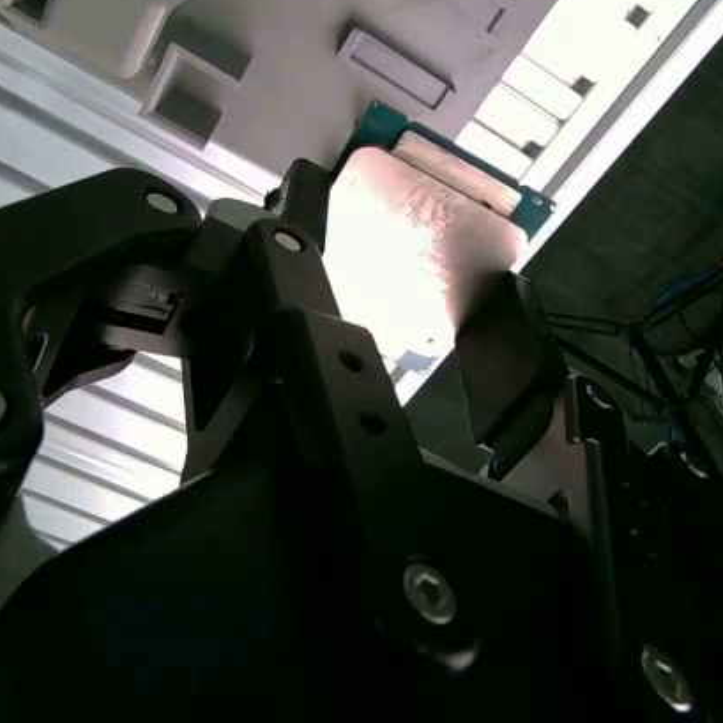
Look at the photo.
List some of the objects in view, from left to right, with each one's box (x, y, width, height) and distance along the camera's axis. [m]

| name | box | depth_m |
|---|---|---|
| silver screw | [147, 193, 32, 21] | 0.109 |
| silver screw | [403, 564, 53, 62] | 0.066 |
| silver screw | [640, 645, 53, 67] | 0.070 |

